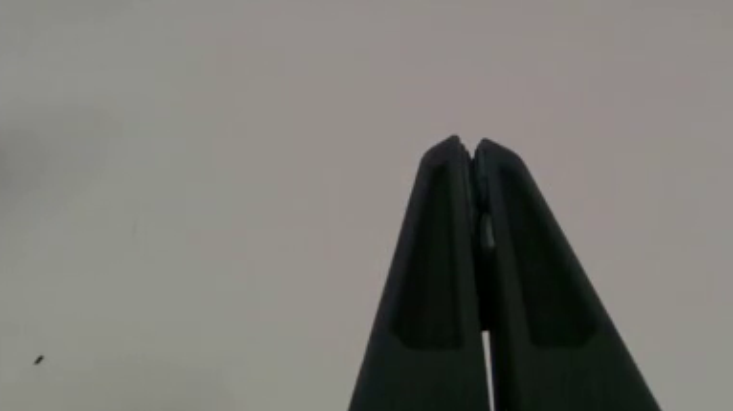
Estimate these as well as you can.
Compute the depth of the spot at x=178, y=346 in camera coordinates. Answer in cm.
about 35.5 centimeters
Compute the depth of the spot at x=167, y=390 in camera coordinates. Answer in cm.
about 33.9 centimeters
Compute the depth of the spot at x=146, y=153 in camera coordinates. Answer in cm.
about 46.4 centimeters
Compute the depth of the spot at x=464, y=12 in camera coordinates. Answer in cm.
about 56.9 centimeters
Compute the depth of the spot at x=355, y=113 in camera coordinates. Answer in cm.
about 47.8 centimeters
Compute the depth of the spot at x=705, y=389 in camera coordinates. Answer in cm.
about 30.9 centimeters
